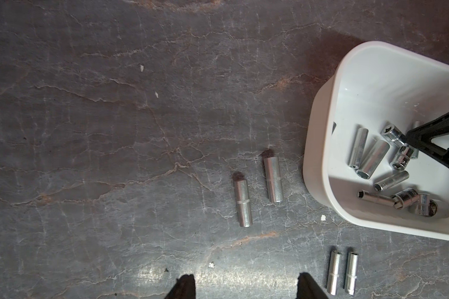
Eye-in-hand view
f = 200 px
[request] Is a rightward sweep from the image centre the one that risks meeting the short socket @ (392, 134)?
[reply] yes
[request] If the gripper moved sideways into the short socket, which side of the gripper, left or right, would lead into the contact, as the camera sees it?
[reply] right
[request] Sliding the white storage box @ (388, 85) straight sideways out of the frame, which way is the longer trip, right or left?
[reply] left
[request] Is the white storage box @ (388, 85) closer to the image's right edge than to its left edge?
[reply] yes
